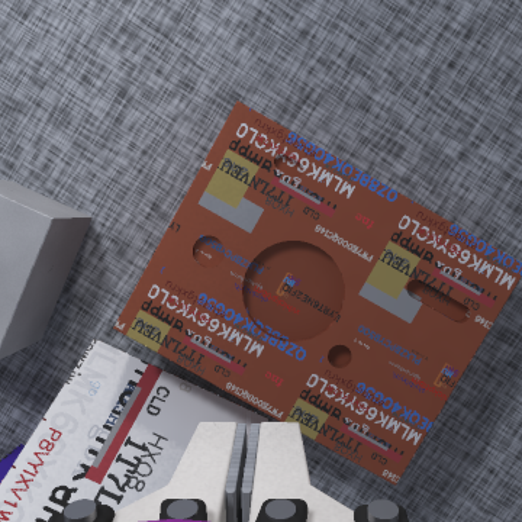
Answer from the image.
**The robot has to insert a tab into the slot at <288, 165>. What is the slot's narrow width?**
7 mm.

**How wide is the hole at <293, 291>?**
47 mm.

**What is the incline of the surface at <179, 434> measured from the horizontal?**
39 deg.

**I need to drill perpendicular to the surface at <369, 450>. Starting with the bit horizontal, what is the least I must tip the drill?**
90 deg.

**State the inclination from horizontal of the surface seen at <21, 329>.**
90 deg.

